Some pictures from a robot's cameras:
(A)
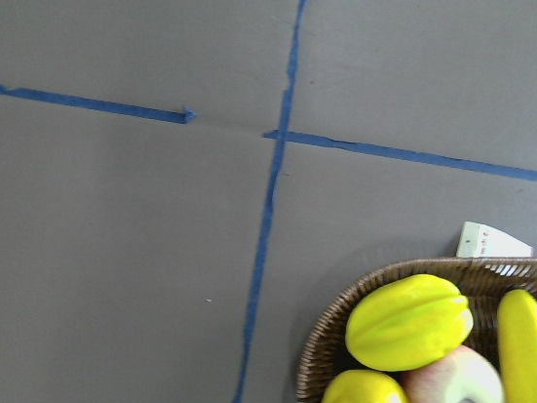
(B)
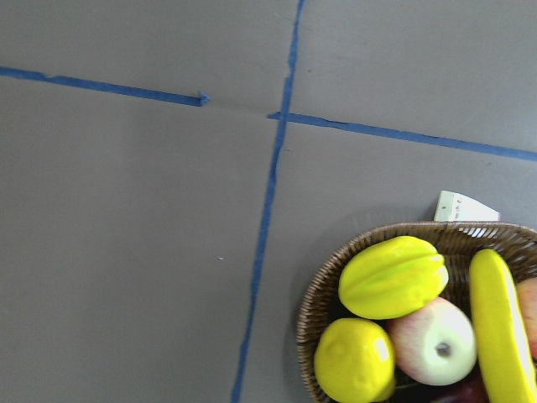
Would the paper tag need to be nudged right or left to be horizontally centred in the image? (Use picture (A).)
left
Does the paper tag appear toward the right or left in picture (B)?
right
